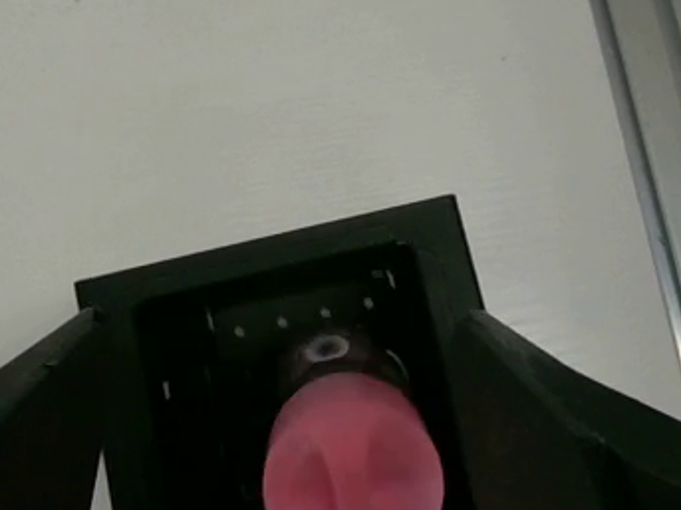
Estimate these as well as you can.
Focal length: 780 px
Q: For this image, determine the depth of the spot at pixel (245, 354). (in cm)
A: In camera coordinates, the spot at pixel (245, 354) has a depth of 21.2 centimetres.
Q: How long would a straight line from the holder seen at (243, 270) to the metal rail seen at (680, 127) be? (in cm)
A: The distance of the holder seen at (243, 270) from the metal rail seen at (680, 127) is about 24.7 centimetres.
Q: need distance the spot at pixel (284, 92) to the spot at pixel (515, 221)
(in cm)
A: The real-world distance between the spot at pixel (284, 92) and the spot at pixel (515, 221) is approximately 11.7 centimetres.
